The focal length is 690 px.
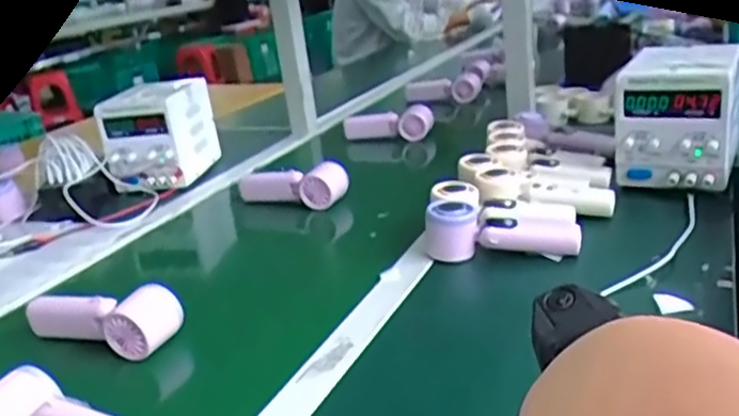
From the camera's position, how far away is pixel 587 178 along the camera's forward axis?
2.873 ft

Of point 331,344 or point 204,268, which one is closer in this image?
point 331,344

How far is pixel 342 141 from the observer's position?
138.0 centimetres

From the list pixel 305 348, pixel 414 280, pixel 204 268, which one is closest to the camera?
pixel 414 280

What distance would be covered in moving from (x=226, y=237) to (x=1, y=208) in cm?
36.8

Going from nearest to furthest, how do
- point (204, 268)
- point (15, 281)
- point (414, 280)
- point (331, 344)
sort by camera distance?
1. point (331, 344)
2. point (414, 280)
3. point (15, 281)
4. point (204, 268)

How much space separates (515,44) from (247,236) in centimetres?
60.5

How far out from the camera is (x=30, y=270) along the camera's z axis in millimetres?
870

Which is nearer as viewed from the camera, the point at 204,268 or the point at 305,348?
the point at 204,268

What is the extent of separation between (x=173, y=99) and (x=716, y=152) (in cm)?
78.8

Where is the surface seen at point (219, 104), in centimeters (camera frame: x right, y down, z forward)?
(-46.3, -32.1, 212.9)

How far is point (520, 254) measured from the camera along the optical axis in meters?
0.758

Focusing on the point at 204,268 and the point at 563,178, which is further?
the point at 204,268

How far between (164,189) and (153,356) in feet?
1.721

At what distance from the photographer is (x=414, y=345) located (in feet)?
2.238

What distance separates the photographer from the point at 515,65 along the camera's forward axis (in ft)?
4.116

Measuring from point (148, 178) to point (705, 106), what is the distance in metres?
0.822

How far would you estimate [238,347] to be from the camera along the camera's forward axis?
4.365 feet

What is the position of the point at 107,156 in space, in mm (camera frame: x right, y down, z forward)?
(-425, -84, 1117)

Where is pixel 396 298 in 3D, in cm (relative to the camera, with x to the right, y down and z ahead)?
(2.8, 9.4, 71.5)

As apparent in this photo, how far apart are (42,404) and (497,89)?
4.641 ft

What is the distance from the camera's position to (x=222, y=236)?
121.6 cm

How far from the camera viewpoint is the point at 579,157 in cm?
94.8
